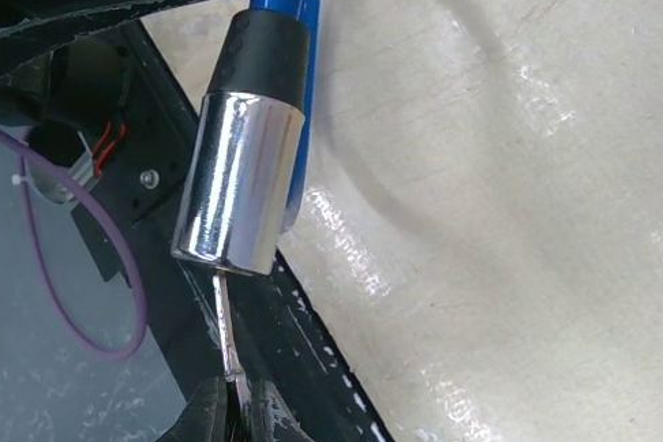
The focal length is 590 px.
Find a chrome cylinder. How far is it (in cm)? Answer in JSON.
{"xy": [232, 210], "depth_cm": 13.1}
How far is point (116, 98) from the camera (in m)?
0.408
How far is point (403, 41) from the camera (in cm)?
32.6
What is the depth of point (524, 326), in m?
0.299
